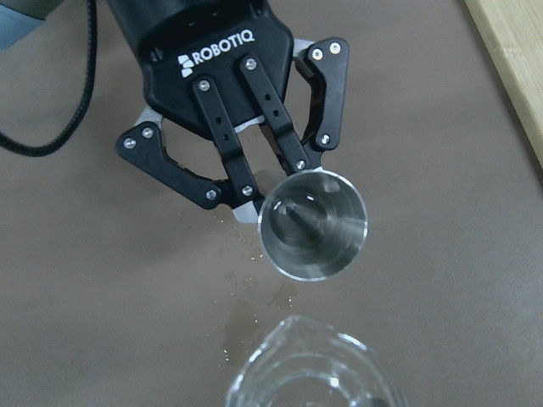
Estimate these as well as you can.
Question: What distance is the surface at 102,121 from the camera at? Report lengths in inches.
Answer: Roughly 14.9 inches.

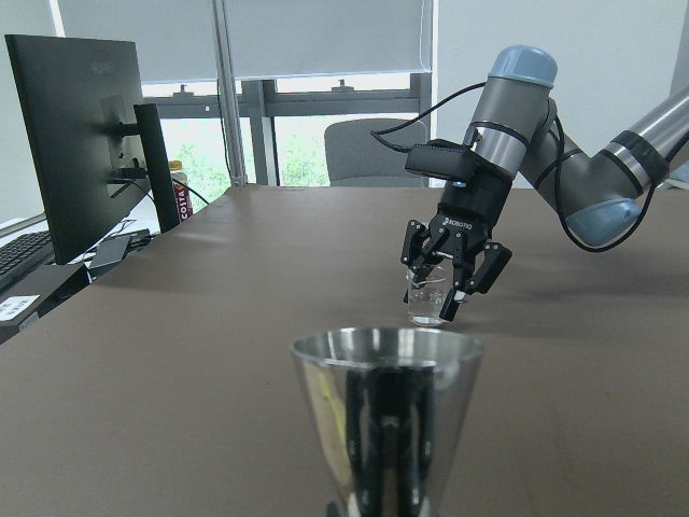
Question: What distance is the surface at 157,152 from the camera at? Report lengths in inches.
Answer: Roughly 36.9 inches.

